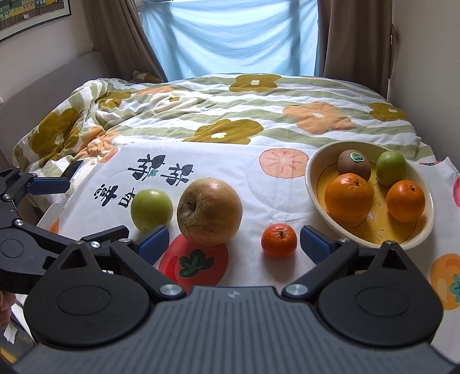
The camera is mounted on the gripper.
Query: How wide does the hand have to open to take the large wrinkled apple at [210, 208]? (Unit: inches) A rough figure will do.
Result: 3 in
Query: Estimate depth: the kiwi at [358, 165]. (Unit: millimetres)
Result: 254 mm
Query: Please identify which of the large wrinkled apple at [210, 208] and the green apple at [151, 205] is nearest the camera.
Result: the large wrinkled apple
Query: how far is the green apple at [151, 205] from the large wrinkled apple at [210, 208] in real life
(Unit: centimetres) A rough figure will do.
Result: 8 cm
